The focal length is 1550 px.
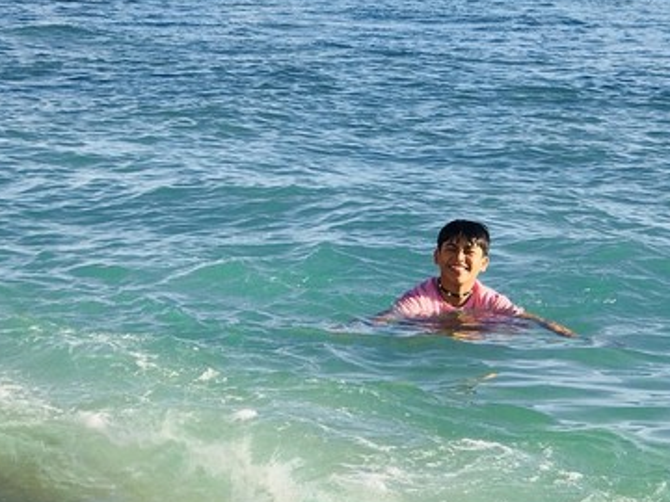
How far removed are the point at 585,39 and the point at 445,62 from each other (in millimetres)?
7540

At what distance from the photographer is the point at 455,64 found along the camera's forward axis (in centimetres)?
2707

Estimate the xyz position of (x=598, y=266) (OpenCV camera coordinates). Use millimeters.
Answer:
(1965, 118, 11523)

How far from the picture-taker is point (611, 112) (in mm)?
20528

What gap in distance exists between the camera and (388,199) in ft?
45.7

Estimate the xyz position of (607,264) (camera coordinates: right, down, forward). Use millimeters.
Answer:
(2042, 105, 11568)

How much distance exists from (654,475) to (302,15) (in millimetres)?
33541

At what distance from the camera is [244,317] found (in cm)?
1014

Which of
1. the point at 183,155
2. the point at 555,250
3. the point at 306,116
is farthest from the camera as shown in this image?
the point at 306,116

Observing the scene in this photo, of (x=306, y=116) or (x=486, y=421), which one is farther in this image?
(x=306, y=116)

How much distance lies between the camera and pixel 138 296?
1056 cm

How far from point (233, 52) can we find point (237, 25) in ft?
25.9

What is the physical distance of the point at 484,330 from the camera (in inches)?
378

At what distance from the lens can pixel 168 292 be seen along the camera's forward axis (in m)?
10.7

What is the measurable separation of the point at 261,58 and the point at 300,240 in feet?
49.8

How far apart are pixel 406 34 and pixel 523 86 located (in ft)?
36.7

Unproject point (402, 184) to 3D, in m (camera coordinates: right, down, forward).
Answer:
(0.65, -0.63, 14.71)

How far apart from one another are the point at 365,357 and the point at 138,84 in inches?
561

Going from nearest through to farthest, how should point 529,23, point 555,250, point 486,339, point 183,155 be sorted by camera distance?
1. point 486,339
2. point 555,250
3. point 183,155
4. point 529,23

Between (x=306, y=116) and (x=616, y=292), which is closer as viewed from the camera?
(x=616, y=292)

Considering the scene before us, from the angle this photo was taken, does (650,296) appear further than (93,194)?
No

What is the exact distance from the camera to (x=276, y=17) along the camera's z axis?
38777 millimetres

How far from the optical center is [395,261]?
11775 mm
